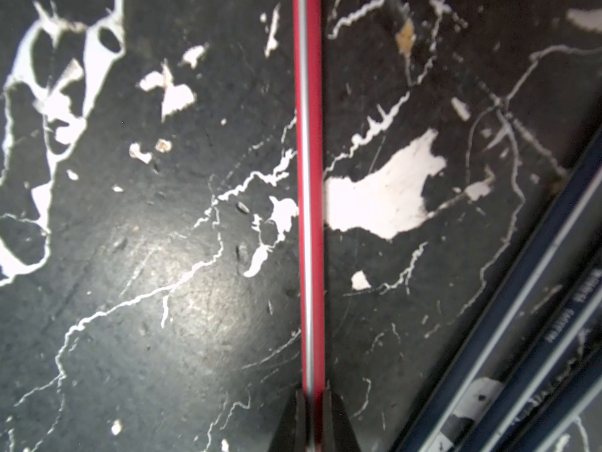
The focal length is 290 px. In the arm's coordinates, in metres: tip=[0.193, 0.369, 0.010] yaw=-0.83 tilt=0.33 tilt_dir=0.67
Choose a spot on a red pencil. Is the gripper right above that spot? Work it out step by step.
Red pencil: at (311, 206)
Spot straight below the gripper: (317, 409)
Offset right in the picture ≈ -0.003 m
Offset up in the picture ≈ 0.062 m
Picture right, in the arm's axes = (cos(yaw), sin(yaw)) = (cos(-0.83), sin(-0.83)) = (0.675, -0.738)
Picture up, in the arm's axes = (-sin(yaw), cos(yaw)) = (0.738, 0.675)
Move = offset right × picture right + offset up × picture up = -0.003 × (0.675, -0.738) + 0.062 × (0.738, 0.675) = (0.044, 0.044) m
Target = tip + move = (0.193, 0.369) + (0.044, 0.044) = (0.237, 0.413) m
Length of the move = √(0.044² + 0.044²) = 0.062 m
Lined up (within 0.02 m)? 0.062 ≥ 0.02, so no
